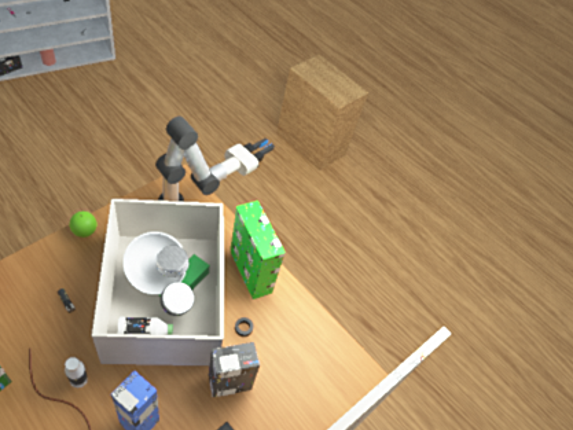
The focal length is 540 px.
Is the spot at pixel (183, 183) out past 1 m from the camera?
yes

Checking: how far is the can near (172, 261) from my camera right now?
I'd say 1.38 m.

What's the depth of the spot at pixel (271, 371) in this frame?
It's about 1.38 m away.

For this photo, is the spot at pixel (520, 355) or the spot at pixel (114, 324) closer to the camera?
I'd say the spot at pixel (114, 324).

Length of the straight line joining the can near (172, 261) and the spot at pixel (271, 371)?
About 0.39 m.

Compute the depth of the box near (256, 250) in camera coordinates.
Its depth is about 1.36 m.

